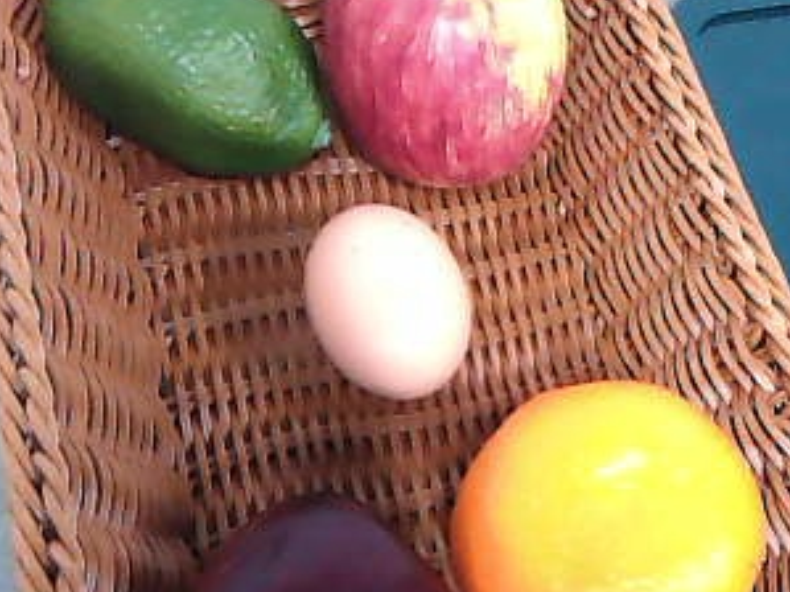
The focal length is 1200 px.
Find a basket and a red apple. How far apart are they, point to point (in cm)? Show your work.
Basket: at (167, 397), depth ≈ 33.4 cm
Red apple: at (445, 14), depth ≈ 32.0 cm
Offset across the image ≈ 12.9 cm
Depth offset = 33.4 - 32.0 = 1.4 cm
Straight-line distance = √(offset across the image² + depth offset²) = √(12.9² + 1.4²) = 13.0 cm
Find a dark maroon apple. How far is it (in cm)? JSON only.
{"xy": [350, 588], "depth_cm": 26.1}
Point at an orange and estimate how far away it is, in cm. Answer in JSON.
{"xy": [609, 516], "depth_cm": 27.8}
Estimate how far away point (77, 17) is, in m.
0.326
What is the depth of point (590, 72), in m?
0.378
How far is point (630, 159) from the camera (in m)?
0.362
